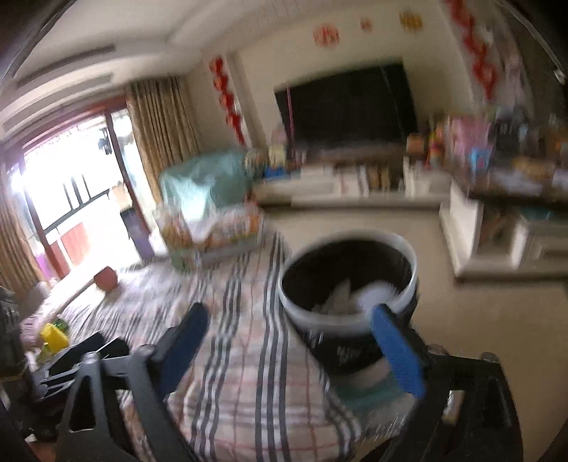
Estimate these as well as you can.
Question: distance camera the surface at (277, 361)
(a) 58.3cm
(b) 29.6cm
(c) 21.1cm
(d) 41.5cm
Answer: c

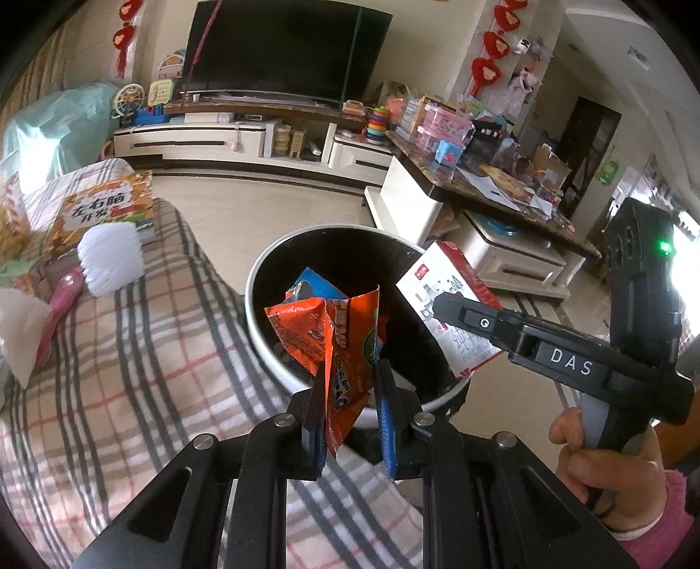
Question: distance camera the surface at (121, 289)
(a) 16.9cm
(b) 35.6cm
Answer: a

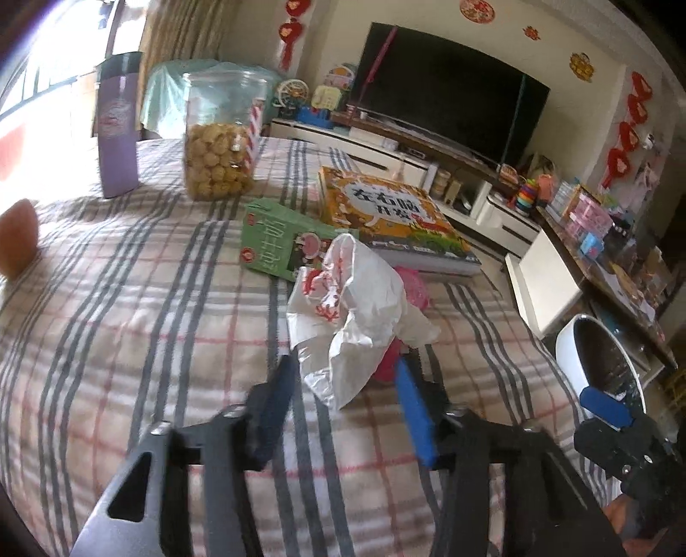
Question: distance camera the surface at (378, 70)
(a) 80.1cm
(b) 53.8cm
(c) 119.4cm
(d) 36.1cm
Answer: c

